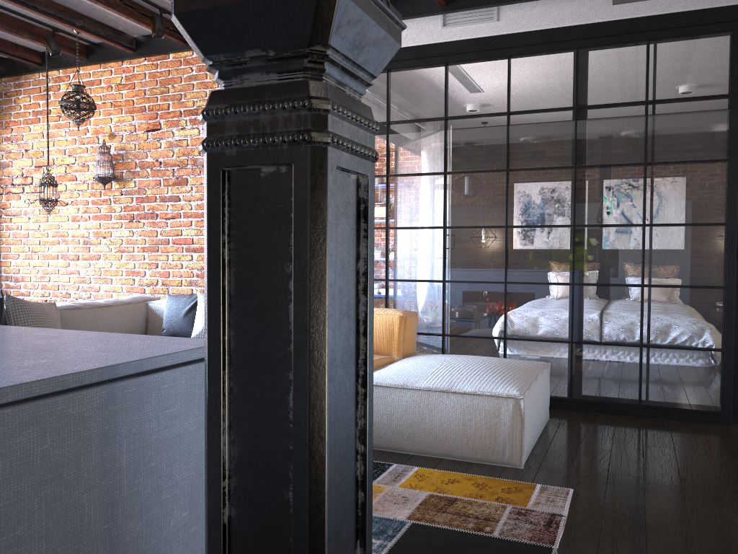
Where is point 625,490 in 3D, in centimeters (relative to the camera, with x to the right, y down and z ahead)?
(109, 89, 271)

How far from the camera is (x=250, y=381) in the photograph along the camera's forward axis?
68 cm

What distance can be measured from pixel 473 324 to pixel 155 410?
11.9 ft

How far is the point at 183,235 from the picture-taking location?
5056 millimetres

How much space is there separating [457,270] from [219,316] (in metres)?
3.81

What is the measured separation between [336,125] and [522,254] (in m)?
3.73

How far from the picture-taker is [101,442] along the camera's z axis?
31.7 inches

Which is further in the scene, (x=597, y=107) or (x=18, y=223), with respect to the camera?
(x=18, y=223)

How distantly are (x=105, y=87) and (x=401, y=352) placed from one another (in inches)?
134

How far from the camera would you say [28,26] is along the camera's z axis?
481 cm

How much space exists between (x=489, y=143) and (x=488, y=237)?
629 millimetres

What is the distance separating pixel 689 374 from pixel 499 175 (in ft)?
5.62

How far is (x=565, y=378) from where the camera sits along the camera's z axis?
4.16m

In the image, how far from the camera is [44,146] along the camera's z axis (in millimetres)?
5604

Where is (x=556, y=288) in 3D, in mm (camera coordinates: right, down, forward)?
(1222, 46, 4160)

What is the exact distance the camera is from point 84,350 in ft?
3.11

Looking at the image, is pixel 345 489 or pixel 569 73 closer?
pixel 345 489

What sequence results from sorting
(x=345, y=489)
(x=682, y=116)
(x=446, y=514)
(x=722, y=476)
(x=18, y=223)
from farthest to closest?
(x=18, y=223), (x=682, y=116), (x=722, y=476), (x=446, y=514), (x=345, y=489)

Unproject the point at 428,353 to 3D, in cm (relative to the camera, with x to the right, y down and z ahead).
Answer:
(42, 51, 451)

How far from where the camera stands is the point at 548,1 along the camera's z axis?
4089 millimetres

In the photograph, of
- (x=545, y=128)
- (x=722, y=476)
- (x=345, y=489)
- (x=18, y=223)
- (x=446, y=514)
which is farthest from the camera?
(x=18, y=223)

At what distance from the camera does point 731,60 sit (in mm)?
3730

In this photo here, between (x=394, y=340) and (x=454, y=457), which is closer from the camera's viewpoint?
(x=454, y=457)
